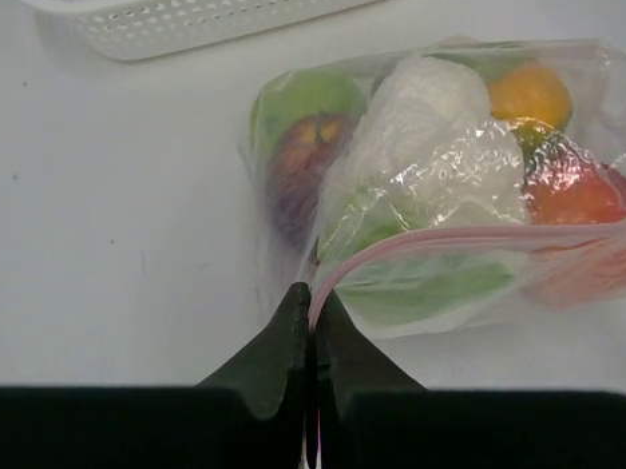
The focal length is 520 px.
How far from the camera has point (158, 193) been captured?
39.9 cm

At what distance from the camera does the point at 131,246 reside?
38.5 centimetres

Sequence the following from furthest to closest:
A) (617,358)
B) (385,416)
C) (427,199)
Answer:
(617,358)
(427,199)
(385,416)

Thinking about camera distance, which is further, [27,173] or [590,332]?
[27,173]

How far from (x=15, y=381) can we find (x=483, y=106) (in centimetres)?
34.4

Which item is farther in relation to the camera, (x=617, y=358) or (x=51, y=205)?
(x=51, y=205)

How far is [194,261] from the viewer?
0.38 meters

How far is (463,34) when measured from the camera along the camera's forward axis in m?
0.43

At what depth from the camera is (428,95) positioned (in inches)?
7.71

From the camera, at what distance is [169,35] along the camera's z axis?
415 millimetres

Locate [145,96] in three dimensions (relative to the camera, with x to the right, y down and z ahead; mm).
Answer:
(-139, -114, 434)

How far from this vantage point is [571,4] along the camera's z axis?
0.43 metres

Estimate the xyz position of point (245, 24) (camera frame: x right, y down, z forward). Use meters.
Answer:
(-0.055, -0.170, 0.422)

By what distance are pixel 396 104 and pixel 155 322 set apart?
0.24 metres

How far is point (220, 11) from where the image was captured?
1.304 feet

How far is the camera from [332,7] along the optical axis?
0.43 metres

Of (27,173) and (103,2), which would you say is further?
(27,173)

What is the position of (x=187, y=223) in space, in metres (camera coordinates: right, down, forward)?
(-0.092, -0.008, 0.387)

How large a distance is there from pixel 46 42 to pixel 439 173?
0.43 meters

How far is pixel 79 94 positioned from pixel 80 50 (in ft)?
0.16

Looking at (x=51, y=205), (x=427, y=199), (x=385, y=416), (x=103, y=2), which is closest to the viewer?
(x=385, y=416)

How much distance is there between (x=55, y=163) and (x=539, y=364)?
387 mm

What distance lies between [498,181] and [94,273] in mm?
299
